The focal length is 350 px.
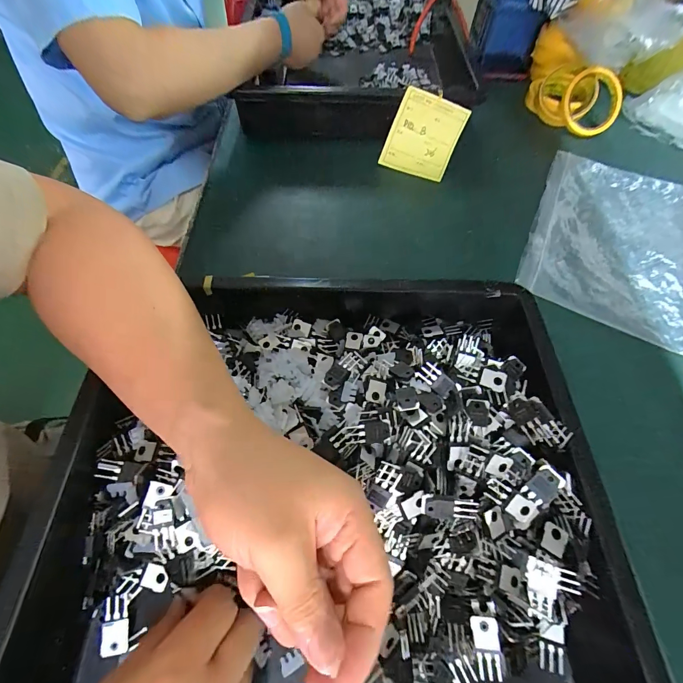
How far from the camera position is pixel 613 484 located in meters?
0.32

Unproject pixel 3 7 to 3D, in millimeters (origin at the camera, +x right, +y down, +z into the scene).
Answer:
(-444, -439, 455)

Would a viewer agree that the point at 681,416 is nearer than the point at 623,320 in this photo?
Yes

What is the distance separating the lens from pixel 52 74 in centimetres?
52.2

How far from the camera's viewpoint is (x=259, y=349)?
326 mm

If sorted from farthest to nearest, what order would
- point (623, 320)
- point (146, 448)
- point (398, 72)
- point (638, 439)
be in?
point (398, 72)
point (623, 320)
point (638, 439)
point (146, 448)

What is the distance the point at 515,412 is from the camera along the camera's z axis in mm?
265

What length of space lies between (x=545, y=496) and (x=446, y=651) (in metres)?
0.12

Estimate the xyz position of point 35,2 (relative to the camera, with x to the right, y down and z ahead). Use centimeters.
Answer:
(-33.3, -36.9, 37.8)

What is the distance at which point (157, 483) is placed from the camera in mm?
259

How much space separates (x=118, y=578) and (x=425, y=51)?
1031 millimetres

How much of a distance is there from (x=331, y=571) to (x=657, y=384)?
15.18 inches

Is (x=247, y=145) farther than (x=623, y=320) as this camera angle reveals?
Yes

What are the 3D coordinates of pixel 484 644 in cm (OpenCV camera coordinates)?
(9.4, 20.0, 23.6)

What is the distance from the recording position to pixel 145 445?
0.27 metres

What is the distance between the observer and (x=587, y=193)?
1.693ft

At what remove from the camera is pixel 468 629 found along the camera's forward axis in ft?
0.79

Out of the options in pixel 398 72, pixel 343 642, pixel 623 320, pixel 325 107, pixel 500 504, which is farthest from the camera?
pixel 398 72

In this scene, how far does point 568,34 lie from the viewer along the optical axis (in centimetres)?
63.5

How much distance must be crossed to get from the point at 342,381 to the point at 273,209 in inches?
13.67

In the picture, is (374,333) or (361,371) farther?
(374,333)

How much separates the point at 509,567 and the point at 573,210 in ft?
1.52

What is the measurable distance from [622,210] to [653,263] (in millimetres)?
104
